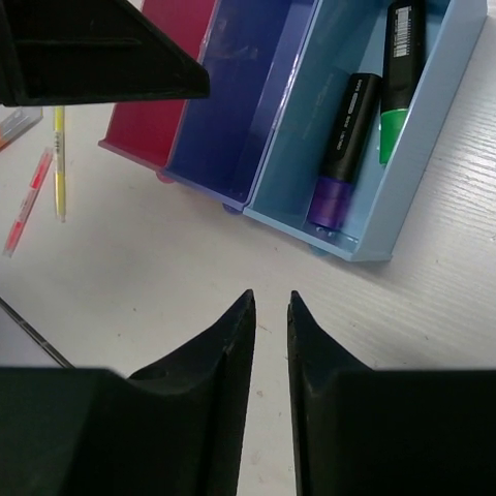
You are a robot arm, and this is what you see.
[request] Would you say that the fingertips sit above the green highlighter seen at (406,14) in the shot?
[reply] no
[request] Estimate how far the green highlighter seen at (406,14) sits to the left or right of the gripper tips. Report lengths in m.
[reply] right: 0.079
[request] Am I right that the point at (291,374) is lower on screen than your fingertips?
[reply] yes
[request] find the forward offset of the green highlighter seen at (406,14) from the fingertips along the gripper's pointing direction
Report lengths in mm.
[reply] 195
